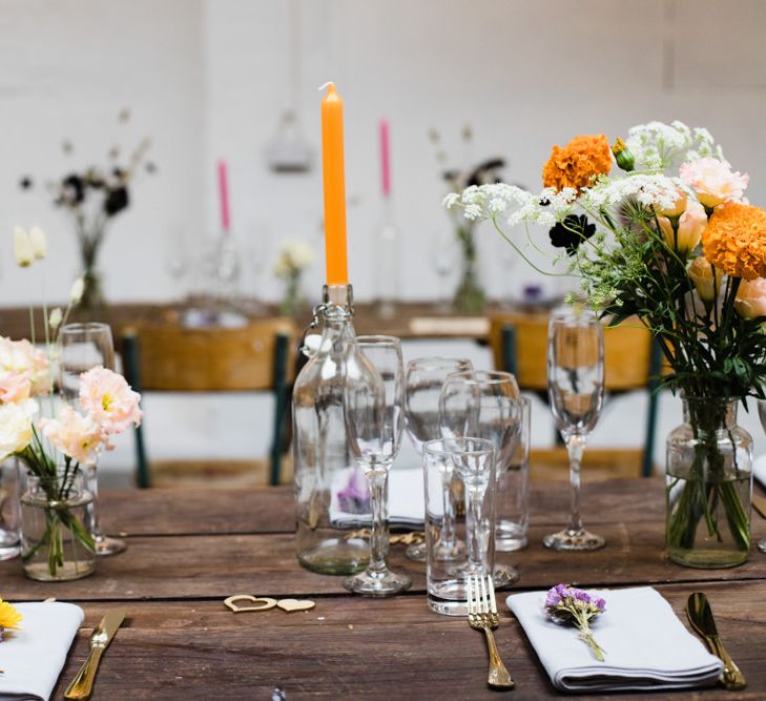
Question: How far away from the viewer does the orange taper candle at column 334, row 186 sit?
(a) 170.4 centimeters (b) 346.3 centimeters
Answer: (a) 170.4 centimeters

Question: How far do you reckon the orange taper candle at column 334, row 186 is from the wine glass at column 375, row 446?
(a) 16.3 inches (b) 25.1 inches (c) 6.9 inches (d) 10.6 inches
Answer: (d) 10.6 inches

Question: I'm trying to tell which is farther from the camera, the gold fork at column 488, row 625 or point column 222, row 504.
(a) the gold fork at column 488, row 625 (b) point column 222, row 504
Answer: (b) point column 222, row 504

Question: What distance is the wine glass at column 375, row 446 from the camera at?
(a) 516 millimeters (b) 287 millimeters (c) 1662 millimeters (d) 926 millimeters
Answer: (c) 1662 millimeters

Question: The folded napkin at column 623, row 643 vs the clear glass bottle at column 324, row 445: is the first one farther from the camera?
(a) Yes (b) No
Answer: (b) No

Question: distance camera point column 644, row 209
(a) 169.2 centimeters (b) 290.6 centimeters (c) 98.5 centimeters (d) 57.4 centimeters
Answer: (a) 169.2 centimeters

